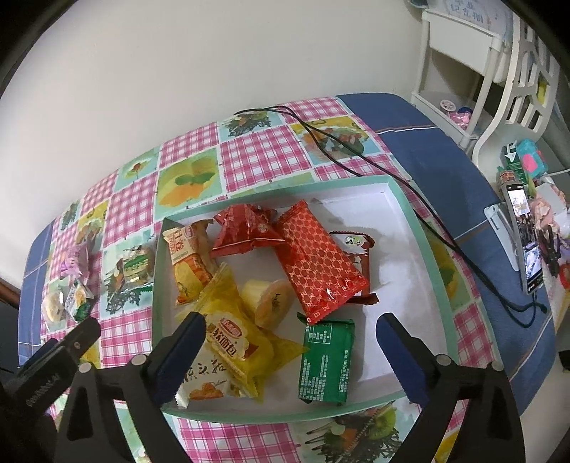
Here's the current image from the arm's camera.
Depth to the red patterned packet located at 321,267, please.
(1) 9.8 cm (2) 19.2 cm

2

Report the depth value at the jelly cup located at 271,299.
(1) 12.5 cm (2) 18.2 cm

2

hey which is further back, the spot at 132,346 or the spot at 348,420
(1) the spot at 348,420 (2) the spot at 132,346

2

Is distance camera to the yellow bread packet located at 235,342 smaller than 10 cm?
(1) No (2) Yes

1

Depth to the spot at 349,166, please.
(1) 18.9 cm (2) 28.5 cm

2

